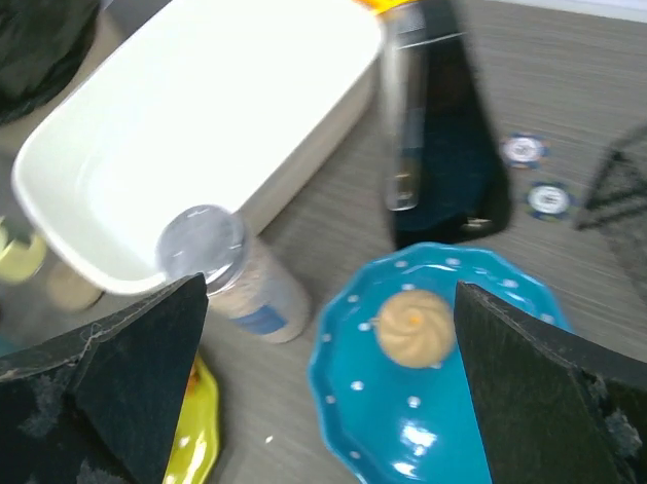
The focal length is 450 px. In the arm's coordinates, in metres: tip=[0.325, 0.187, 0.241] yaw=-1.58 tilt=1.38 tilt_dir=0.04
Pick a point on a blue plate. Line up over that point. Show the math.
Blue plate: at (396, 411)
Spot straight below the gripper: (401, 393)
Gap right in the image ≈ -0.004 m
Gap up in the image ≈ -0.012 m
Image right, in the arm's axes = (cos(yaw), sin(yaw)) = (cos(-1.58), sin(-1.58)) = (-0.009, -1.000)
Image up, in the arm's axes = (-sin(yaw), cos(yaw)) = (1.000, -0.009)
Move = gap right * image right + gap up * image up = -0.004 * (-0.009, -1.000) + (-0.012) * (1.000, -0.009) = (-0.012, 0.004) m
New position = tip + move = (0.325, 0.187) + (-0.012, 0.004) = (0.313, 0.191) m
Length of the move = sqrt((-0.012)^2 + 0.004^2) = 0.013 m
Lined up to begin with (within 0.02 m)? 0.013 < 0.02, so yes
